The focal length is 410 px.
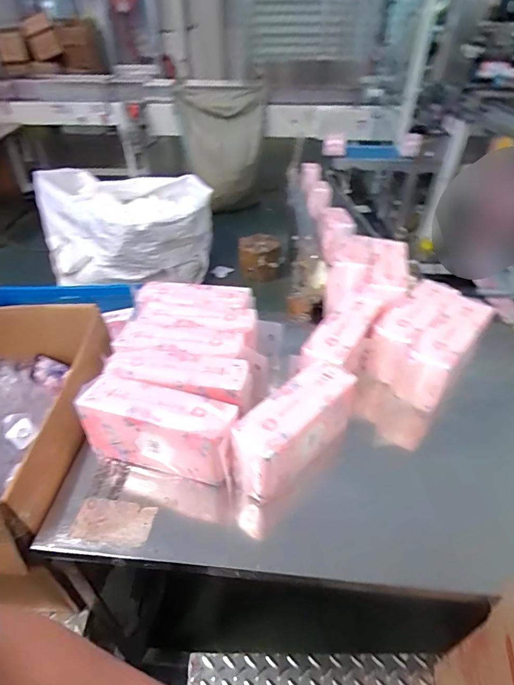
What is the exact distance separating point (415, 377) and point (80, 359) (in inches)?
26.15

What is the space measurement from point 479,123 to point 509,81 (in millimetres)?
215

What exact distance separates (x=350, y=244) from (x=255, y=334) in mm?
388

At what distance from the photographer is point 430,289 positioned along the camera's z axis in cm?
96.7

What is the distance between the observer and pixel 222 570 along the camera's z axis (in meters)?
0.586

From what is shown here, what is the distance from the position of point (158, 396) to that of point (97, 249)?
1898 mm

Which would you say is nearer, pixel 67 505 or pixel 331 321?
pixel 67 505

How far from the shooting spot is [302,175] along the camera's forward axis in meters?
2.424

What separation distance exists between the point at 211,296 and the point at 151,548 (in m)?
0.559

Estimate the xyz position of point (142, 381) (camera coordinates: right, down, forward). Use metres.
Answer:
(-0.211, 0.074, 0.732)

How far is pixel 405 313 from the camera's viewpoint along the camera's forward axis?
89.1 cm

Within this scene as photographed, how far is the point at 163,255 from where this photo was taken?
2.423 metres

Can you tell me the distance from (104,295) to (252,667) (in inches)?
59.34

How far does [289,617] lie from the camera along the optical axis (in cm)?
104.4

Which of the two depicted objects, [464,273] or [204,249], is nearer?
[464,273]

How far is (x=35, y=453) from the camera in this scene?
26.04 inches

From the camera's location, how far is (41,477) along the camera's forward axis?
0.662 meters

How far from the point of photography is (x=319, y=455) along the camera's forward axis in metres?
0.743

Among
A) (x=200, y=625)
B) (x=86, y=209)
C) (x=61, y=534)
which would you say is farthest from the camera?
(x=86, y=209)

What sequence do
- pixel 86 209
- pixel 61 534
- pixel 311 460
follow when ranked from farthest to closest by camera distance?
pixel 86 209 → pixel 311 460 → pixel 61 534

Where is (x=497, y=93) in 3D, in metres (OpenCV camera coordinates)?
(1.105, -1.130, 2.064)

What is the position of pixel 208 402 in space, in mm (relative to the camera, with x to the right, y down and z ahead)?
(-84, 106, 685)

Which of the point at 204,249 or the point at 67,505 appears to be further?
the point at 204,249
